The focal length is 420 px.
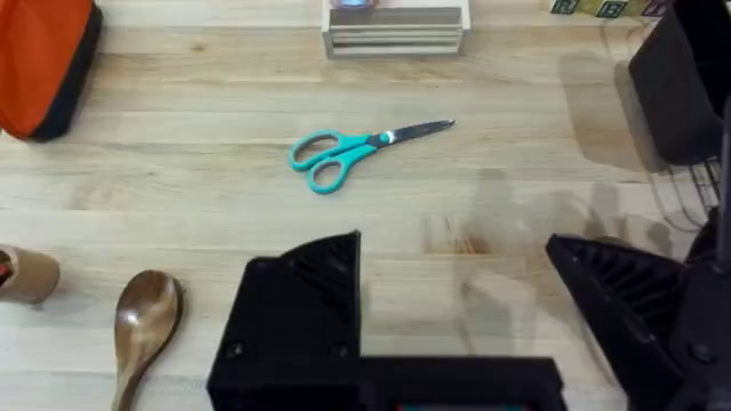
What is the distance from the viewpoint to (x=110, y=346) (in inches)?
18.03

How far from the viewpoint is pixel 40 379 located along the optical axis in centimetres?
45.0

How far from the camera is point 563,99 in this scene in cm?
53.3

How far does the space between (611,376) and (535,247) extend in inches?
5.92

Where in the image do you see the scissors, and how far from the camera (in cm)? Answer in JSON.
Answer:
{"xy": [364, 145], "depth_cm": 51.2}

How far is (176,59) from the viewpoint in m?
0.573

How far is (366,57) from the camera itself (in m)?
0.563

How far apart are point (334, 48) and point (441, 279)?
13.10 inches

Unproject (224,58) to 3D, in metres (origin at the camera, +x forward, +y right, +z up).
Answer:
(0.571, -0.189, 0.207)

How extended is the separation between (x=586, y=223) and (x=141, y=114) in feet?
1.880

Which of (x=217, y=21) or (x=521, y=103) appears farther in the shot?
(x=217, y=21)

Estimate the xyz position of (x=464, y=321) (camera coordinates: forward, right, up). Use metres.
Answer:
(0.454, 0.111, -0.122)

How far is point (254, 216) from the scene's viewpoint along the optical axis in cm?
49.9

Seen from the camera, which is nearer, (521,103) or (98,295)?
(98,295)

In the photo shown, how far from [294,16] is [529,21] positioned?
327 mm

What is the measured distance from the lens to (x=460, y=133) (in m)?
0.524

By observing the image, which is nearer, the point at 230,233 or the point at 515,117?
the point at 230,233

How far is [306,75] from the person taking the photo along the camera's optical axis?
55.8cm
